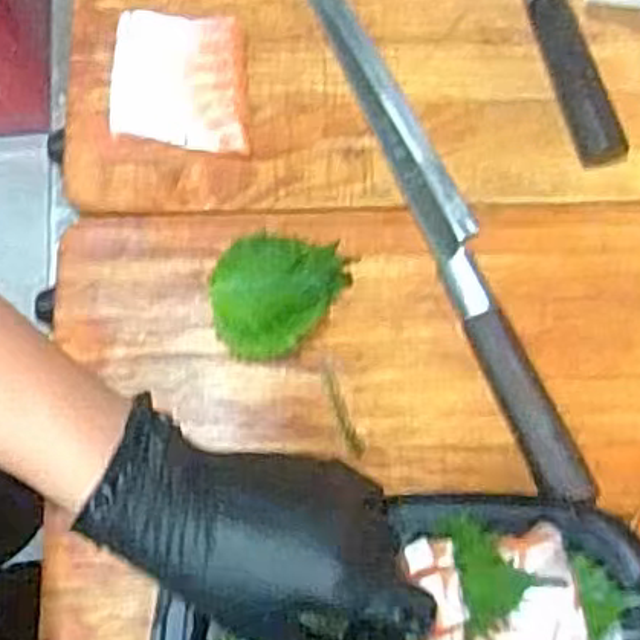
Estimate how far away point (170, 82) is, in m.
0.525
